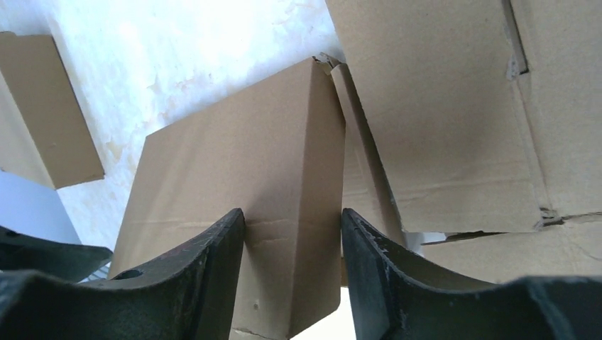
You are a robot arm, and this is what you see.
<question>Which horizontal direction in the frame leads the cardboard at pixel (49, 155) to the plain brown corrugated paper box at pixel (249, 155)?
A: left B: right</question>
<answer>B: right</answer>
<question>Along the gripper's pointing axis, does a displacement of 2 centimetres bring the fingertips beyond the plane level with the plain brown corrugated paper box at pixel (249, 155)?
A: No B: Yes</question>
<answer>A: No</answer>
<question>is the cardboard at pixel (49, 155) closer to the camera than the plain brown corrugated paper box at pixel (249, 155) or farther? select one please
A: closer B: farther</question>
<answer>B: farther</answer>
